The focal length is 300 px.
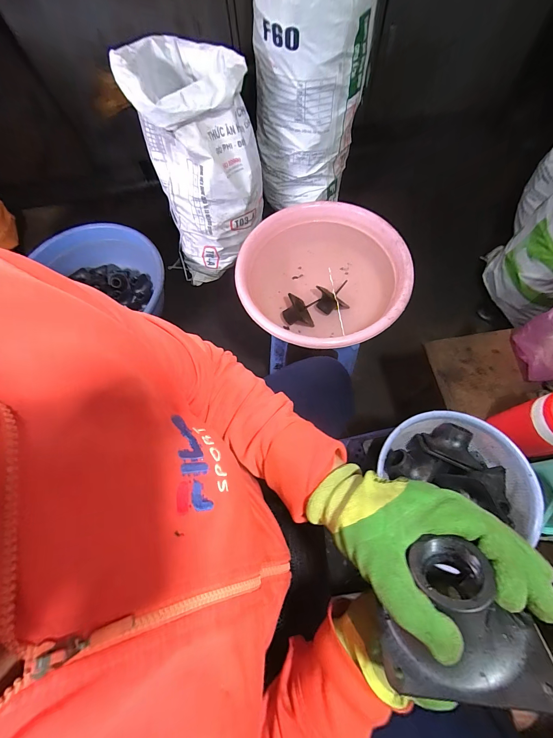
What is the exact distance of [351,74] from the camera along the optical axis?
1.033 meters

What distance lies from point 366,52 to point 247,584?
1530mm

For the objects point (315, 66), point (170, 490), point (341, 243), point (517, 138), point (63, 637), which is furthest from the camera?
point (517, 138)

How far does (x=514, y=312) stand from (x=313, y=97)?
1.079 meters

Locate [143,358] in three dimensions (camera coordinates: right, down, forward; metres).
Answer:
(-0.096, -0.007, 0.217)

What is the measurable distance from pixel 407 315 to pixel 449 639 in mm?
1637

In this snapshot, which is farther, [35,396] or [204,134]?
[204,134]

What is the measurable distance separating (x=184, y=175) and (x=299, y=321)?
2.428 ft

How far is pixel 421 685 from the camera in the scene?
17.4 cm

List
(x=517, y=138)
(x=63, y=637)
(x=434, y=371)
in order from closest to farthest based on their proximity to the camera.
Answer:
(x=63, y=637) < (x=434, y=371) < (x=517, y=138)

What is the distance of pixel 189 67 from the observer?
1052mm

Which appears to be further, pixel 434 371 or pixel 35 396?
pixel 434 371

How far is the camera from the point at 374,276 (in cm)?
80.7

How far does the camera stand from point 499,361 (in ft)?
2.625

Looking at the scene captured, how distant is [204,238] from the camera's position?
125.2cm

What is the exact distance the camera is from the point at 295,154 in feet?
3.991

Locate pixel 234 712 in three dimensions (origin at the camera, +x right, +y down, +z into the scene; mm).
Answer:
(-25, 202, 177)

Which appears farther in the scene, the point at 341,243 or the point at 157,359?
the point at 341,243

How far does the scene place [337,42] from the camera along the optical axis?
0.945 m

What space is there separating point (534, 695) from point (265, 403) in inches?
9.85

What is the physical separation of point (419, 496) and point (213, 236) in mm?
1256

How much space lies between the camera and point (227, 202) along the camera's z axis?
1.127 meters

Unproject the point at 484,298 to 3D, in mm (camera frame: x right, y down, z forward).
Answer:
(950, -321, 1383)
